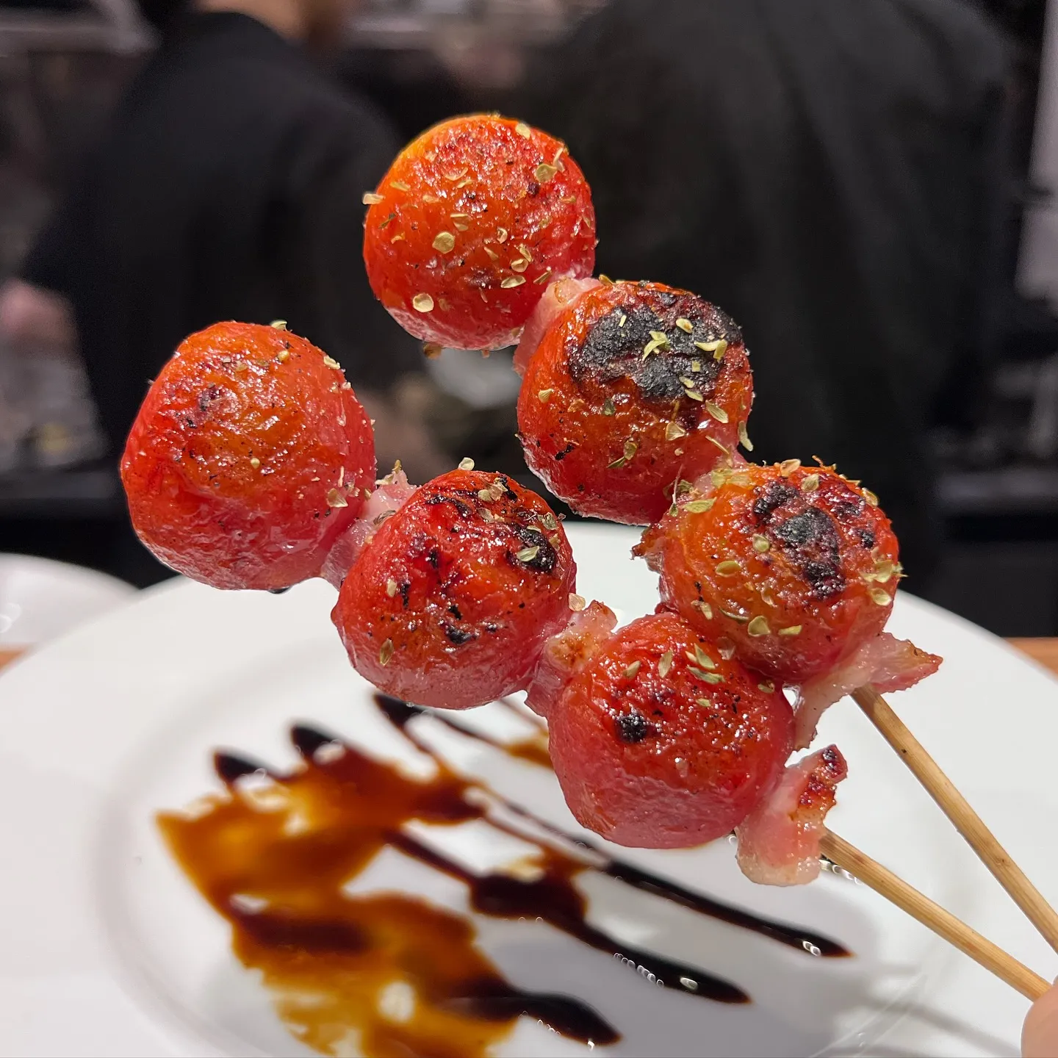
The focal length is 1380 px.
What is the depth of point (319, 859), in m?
0.228
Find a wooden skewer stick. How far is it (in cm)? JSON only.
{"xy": [932, 915], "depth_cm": 16.6}
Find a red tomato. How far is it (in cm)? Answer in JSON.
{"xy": [247, 458], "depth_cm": 16.3}
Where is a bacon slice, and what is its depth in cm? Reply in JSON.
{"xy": [861, 672], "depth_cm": 16.0}
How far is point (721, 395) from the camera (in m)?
0.165
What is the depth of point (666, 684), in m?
0.156
